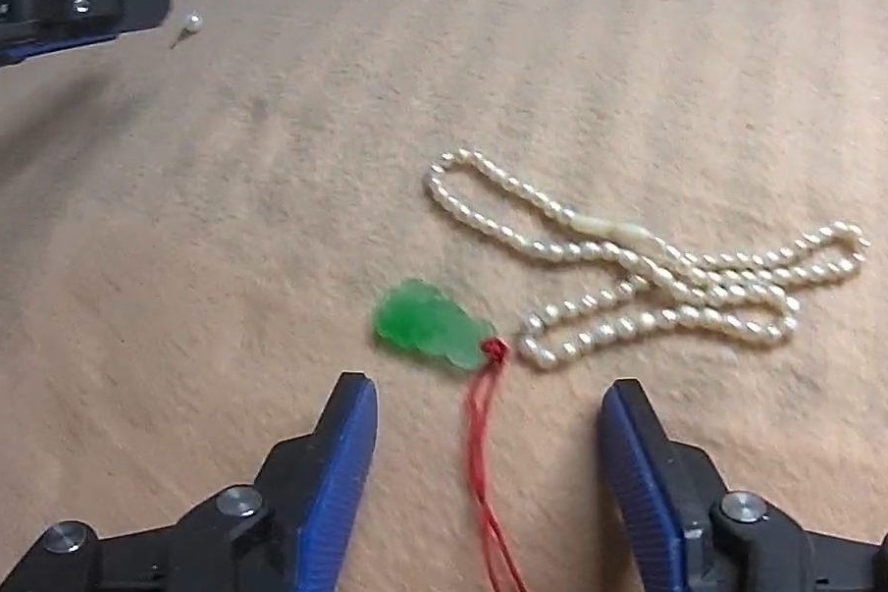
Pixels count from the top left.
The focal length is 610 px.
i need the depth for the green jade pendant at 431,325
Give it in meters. 0.139
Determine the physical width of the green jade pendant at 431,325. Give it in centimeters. 1.7
